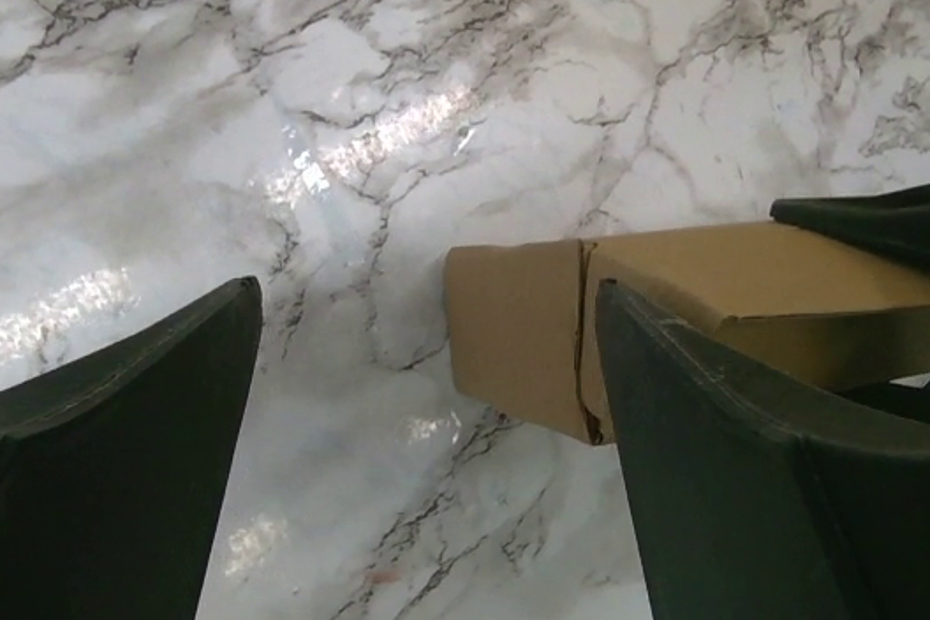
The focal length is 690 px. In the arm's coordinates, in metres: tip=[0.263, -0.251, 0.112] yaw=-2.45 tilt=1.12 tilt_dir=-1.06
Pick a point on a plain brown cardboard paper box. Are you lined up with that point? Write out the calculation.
Plain brown cardboard paper box: at (825, 310)
Spot straight below the gripper: (335, 319)
Gap right in the image ≈ 0.071 m
Gap up in the image ≈ -0.004 m
Image right, in the arm's axes = (cos(yaw), sin(yaw)) = (cos(-2.45), sin(-2.45)) = (-0.770, -0.638)
Image up, in the arm's axes = (-sin(yaw), cos(yaw)) = (0.638, -0.770)
Move = gap right × image right + gap up × image up = 0.071 × (-0.770, -0.638) + (-0.004) × (0.638, -0.770) = (-0.057, -0.042) m
New position = tip + move = (0.263, -0.251) + (-0.057, -0.042) = (0.206, -0.293) m
Length of the move = √((-0.057)² + (-0.042)²) = 0.071 m
Lined up (within 0.02 m)? 0.071 ≥ 0.02, so no
